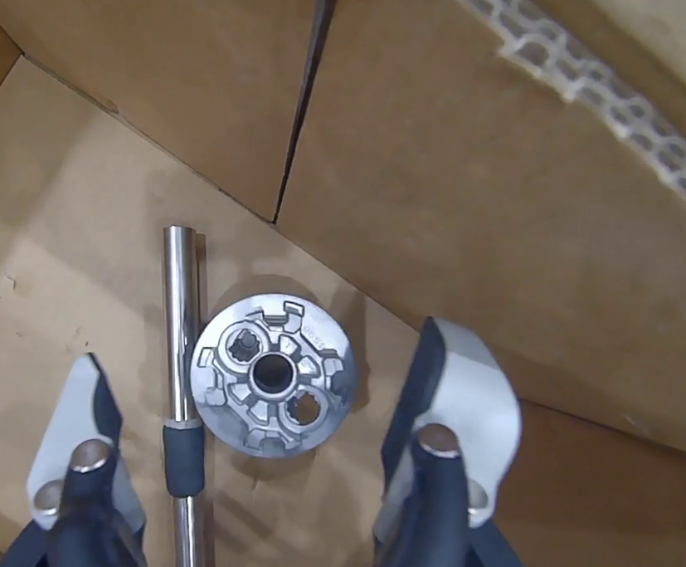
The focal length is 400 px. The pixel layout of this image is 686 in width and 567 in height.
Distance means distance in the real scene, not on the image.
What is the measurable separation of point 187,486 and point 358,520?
8.8cm

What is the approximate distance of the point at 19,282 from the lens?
0.170 metres

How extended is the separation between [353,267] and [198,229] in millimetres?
77

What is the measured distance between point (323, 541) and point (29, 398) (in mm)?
161

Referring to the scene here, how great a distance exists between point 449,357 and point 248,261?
120mm

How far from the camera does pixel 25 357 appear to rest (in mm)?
167

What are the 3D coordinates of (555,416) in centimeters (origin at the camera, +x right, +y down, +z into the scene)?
(8.8, 5.8, 17.9)

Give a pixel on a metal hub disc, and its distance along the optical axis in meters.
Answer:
(274,376), 0.148 meters

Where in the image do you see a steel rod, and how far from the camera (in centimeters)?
[184,299], 17.0 centimeters

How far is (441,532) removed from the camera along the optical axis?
6.8cm

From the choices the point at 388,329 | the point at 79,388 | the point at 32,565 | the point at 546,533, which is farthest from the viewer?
the point at 388,329

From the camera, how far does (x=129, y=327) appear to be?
6.96 inches

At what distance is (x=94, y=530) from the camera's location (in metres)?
0.060

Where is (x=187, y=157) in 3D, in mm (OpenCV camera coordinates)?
(-68, -53, 172)

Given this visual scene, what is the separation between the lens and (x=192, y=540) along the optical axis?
164mm

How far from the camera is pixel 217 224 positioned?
18.9cm

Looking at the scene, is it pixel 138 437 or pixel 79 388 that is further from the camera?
pixel 138 437

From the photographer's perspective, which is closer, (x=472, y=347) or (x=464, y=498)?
(x=464, y=498)

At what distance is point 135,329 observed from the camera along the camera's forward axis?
0.177 meters
